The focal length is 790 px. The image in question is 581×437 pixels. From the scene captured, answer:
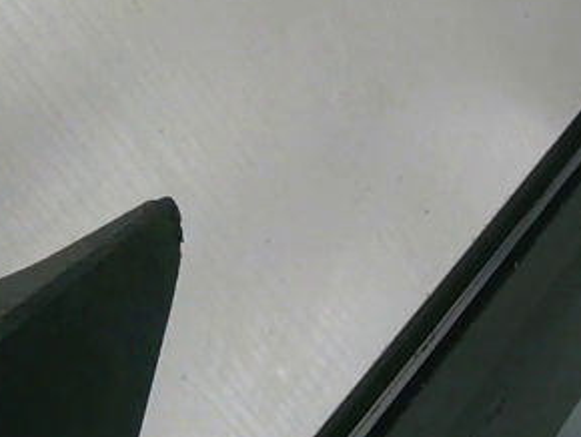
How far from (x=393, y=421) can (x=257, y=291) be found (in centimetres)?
12.5

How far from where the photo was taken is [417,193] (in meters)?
0.42

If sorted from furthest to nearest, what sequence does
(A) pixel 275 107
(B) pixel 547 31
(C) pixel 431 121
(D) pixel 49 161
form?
(B) pixel 547 31 > (C) pixel 431 121 > (A) pixel 275 107 > (D) pixel 49 161

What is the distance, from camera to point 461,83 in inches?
16.73

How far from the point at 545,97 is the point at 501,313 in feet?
0.45

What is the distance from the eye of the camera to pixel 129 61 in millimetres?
317

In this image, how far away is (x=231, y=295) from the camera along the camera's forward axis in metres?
0.37

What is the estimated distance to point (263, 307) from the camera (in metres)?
0.38

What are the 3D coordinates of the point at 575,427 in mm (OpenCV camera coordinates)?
(198, 145, 543)

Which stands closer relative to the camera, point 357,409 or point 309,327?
point 309,327

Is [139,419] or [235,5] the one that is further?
[235,5]

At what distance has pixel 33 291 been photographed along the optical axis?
104 mm

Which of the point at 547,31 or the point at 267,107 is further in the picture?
the point at 547,31

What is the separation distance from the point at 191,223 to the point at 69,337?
243 mm

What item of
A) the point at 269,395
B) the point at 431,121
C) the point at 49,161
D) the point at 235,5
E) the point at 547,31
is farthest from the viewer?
the point at 547,31

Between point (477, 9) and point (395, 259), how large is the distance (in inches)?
5.75

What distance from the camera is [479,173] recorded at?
0.45 m

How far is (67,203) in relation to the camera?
315mm

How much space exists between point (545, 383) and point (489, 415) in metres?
0.06

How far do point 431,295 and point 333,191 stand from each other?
9.9 cm

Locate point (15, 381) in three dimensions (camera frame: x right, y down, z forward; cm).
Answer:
(-3.0, 1.7, 9.3)

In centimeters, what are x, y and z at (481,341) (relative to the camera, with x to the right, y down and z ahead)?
(11.5, 7.3, 47.0)

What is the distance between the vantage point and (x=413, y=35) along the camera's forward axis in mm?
399
